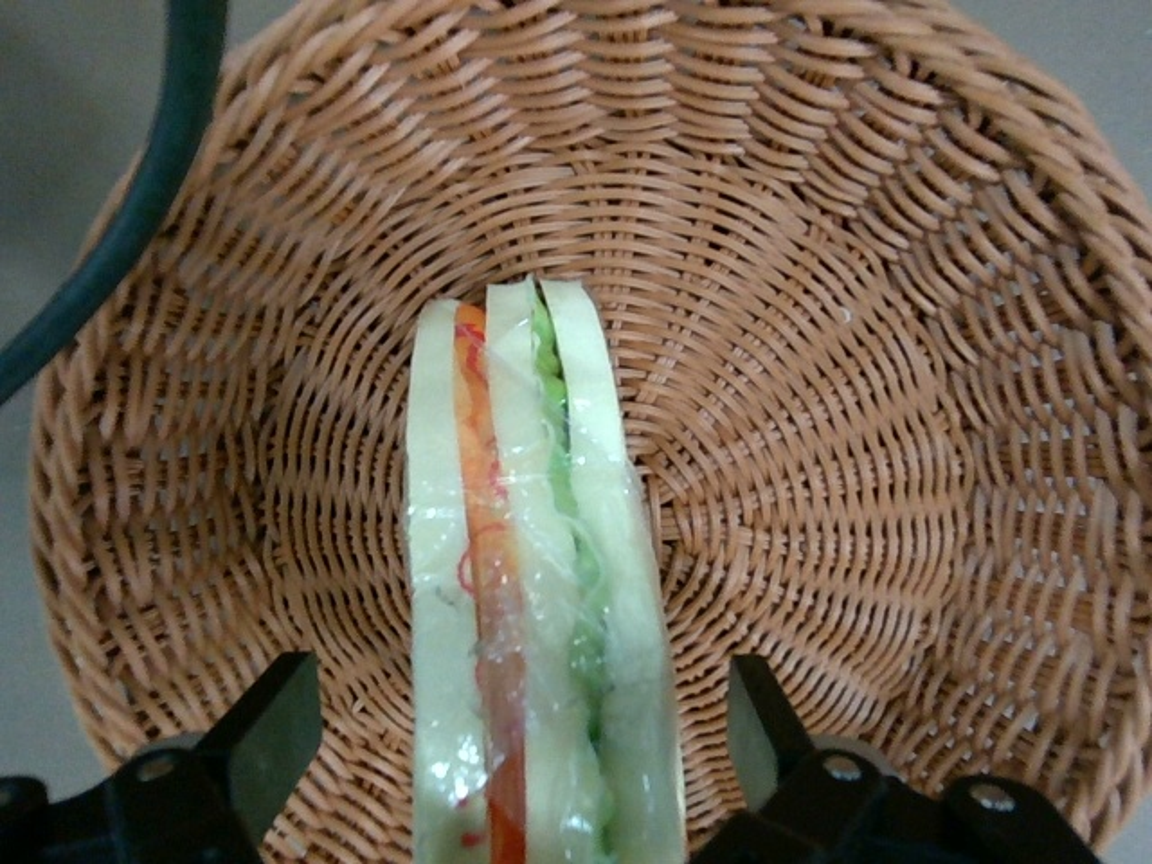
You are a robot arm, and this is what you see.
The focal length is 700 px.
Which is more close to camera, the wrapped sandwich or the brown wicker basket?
the wrapped sandwich
